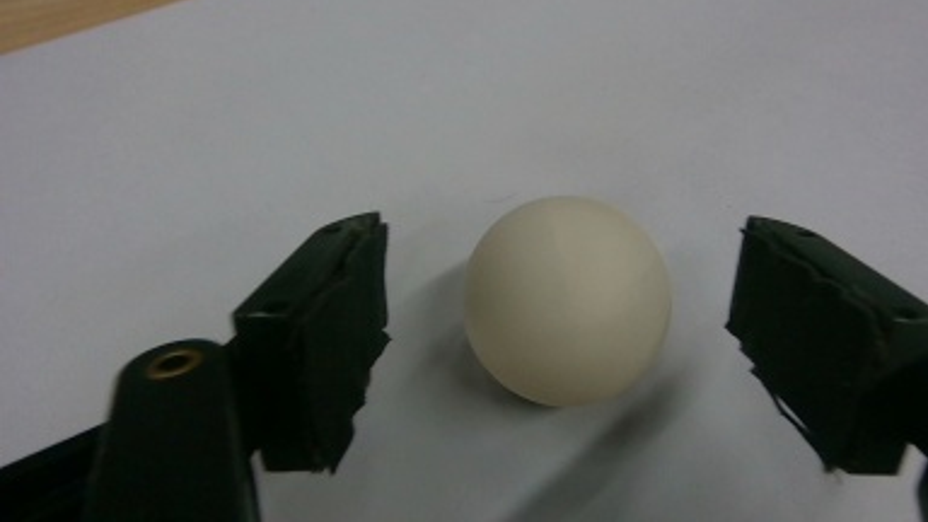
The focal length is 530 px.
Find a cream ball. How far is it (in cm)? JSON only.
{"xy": [569, 300], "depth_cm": 8.5}
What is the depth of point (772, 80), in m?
0.18
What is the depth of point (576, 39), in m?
0.19
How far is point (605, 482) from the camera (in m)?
0.10
